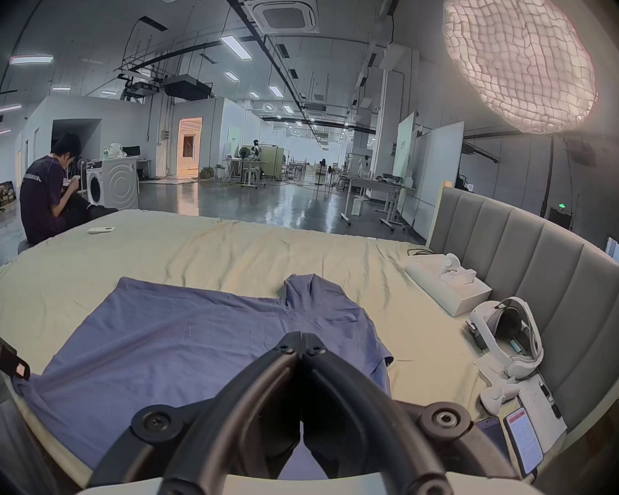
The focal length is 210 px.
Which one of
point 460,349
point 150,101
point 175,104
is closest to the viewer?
point 460,349

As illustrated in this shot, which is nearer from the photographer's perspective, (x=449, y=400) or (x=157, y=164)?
(x=449, y=400)

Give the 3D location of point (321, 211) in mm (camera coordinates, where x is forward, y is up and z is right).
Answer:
(3943, 692, 223)

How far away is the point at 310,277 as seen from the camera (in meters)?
0.55

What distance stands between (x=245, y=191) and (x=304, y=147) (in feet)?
9.57

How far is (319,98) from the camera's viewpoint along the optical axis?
639.9 centimetres

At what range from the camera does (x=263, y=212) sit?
3388 millimetres

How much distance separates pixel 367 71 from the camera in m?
4.99

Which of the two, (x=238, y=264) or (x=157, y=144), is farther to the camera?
(x=157, y=144)

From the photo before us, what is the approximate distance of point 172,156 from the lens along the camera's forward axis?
6.16 m

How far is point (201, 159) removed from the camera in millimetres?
6308

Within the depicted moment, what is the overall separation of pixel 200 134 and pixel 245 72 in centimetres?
274.4

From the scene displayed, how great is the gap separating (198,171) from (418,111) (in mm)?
7410

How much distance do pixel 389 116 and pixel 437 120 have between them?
1658mm

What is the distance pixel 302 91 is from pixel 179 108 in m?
4.62

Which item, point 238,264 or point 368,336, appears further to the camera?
point 238,264

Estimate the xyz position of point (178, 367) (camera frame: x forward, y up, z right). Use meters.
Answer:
(0.271, -0.206, -0.221)

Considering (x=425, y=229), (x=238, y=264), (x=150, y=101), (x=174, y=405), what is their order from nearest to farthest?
(x=174, y=405), (x=238, y=264), (x=425, y=229), (x=150, y=101)

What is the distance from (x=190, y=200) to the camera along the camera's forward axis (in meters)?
3.74

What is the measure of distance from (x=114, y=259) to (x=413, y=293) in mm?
1010

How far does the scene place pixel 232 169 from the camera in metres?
6.28

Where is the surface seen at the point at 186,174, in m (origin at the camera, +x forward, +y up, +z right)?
(6.471, 2.683, -4.472)

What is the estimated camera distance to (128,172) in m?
1.93
